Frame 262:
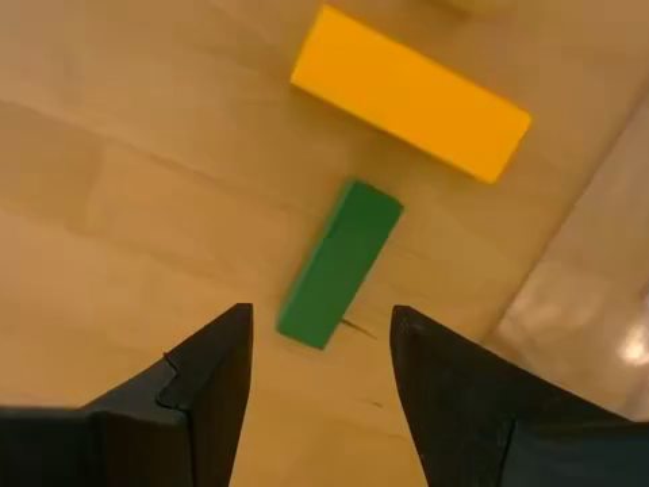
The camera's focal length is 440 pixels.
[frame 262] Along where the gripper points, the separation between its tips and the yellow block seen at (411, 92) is 95 millimeters.
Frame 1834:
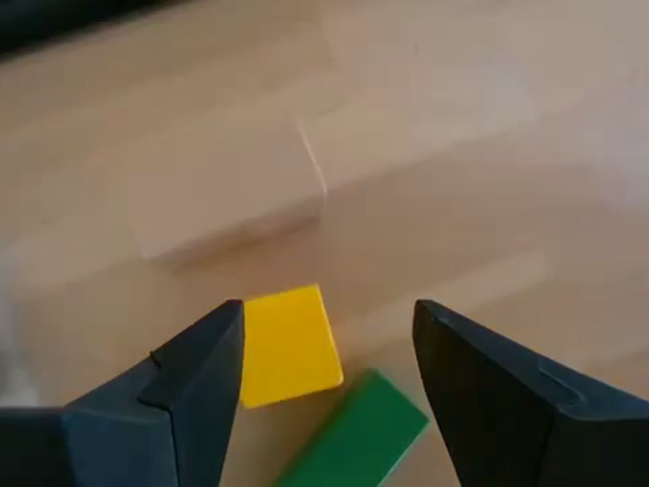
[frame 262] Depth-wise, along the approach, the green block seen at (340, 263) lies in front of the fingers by 92 millimeters.
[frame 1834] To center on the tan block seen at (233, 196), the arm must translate left.
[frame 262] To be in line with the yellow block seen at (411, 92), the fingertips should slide 42 millimeters to the right.
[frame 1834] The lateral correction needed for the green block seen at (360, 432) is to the right.
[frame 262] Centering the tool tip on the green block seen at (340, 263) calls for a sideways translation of 15 millimeters to the right.
